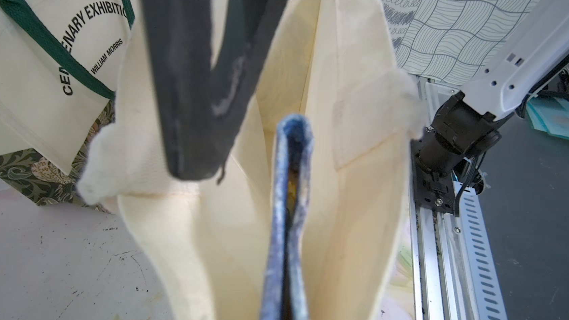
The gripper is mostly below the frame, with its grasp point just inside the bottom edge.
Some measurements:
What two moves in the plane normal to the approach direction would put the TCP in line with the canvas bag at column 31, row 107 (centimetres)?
24.9 centimetres left; 4.7 centimetres up
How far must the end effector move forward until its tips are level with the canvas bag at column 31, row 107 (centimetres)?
17.0 centimetres
